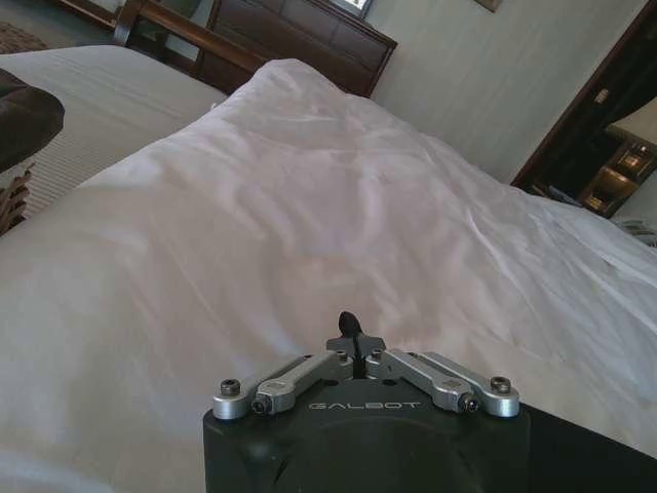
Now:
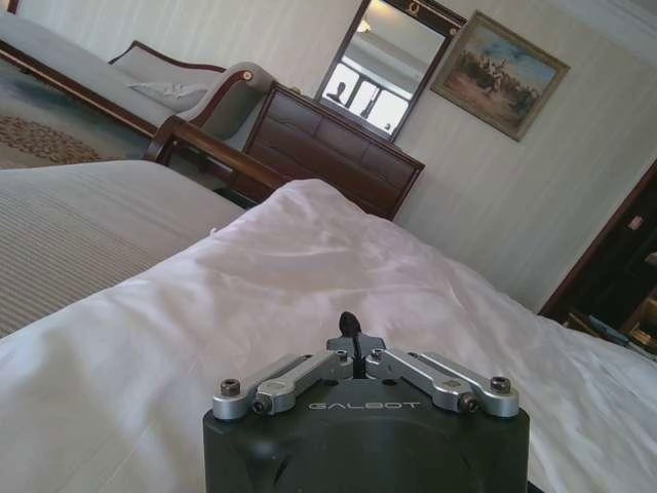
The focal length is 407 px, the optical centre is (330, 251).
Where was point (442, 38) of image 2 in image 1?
out of view
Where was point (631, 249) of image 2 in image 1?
[595, 122]
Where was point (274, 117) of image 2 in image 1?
out of view
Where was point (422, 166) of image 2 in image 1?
[395, 45]
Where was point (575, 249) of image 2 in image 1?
[543, 125]
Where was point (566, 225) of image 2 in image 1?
[535, 101]
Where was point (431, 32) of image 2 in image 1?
out of view
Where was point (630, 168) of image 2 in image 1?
[603, 37]
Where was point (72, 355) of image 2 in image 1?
[175, 170]
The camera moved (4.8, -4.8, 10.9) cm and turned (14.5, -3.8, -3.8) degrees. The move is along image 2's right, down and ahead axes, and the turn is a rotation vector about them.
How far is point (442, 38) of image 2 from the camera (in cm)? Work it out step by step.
Match in image 1: out of view, so can't triangulate
Estimated depth ≈ 289.0 cm
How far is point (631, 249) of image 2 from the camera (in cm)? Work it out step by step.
Match in image 1: (595, 122)
Lens distortion: small
Without the rotation = (595, 122) rotated by (-14.5, 3.8, 3.8) degrees = (628, 244)
Shift in y = 244 - 249 = -5 px, too small to triangulate
Estimated depth ≈ 300.9 cm
